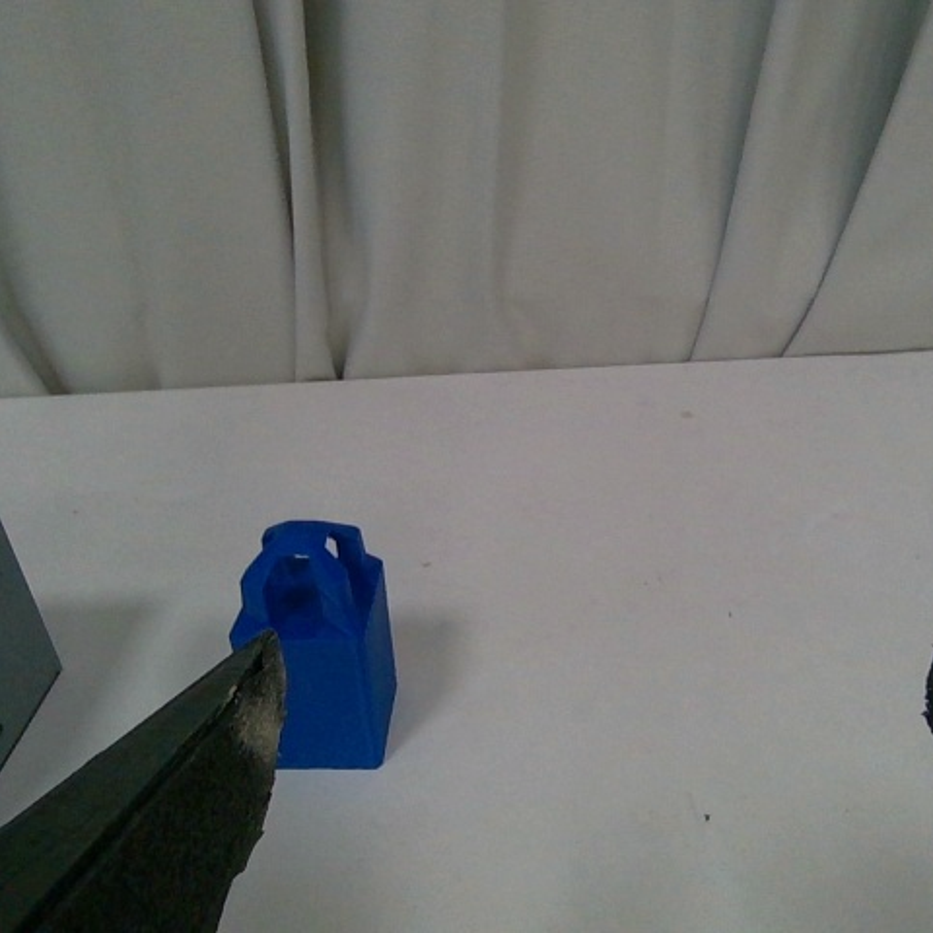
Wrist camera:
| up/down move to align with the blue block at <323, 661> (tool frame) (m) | down 0.12 |
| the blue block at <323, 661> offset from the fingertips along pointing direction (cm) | 13 |
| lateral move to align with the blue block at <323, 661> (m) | left 0.08 |
